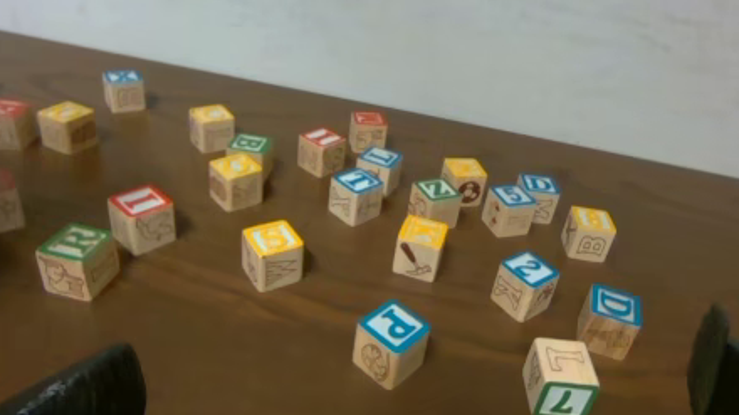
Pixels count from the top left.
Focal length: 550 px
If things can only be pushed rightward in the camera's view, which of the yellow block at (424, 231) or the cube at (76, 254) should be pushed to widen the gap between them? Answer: The yellow block.
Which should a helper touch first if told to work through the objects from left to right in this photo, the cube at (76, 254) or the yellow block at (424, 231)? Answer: The cube.
